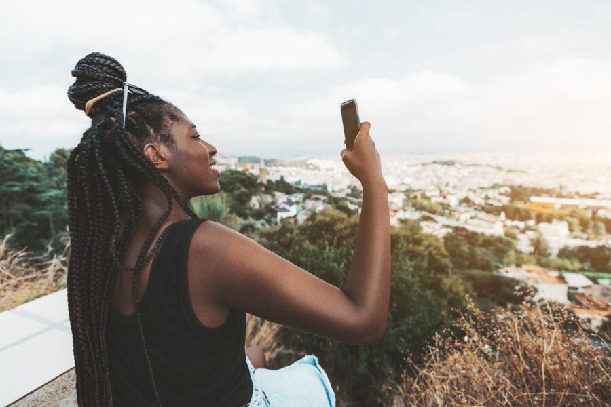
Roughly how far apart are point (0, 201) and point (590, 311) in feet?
34.0

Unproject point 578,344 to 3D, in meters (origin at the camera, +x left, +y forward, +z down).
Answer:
(-1.50, 1.57, 0.77)

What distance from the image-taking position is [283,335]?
3430mm

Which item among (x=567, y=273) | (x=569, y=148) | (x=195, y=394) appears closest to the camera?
(x=195, y=394)

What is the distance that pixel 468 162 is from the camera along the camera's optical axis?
11414mm

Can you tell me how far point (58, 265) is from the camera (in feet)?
12.1

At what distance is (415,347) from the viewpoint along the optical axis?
125 inches

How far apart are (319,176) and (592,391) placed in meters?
7.88

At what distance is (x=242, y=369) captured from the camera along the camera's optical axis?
0.97 metres

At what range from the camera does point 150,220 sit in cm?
88

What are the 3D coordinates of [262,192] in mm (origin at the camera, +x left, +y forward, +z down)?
(1115, 7398, -290)

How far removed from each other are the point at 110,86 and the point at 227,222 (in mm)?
3971

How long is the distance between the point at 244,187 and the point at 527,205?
7.25 meters

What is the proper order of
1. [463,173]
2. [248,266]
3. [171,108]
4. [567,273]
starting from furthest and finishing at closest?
[463,173] → [567,273] → [171,108] → [248,266]

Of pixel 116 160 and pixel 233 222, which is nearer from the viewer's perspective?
pixel 116 160

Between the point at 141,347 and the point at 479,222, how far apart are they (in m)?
8.60

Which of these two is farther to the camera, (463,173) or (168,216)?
(463,173)

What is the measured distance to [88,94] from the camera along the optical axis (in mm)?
951

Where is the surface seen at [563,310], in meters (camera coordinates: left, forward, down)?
(-1.59, 1.76, 0.66)

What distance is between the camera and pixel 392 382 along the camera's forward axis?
2873 mm

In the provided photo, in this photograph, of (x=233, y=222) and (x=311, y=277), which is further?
(x=233, y=222)

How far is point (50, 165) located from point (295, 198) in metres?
7.72

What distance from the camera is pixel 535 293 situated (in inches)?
155
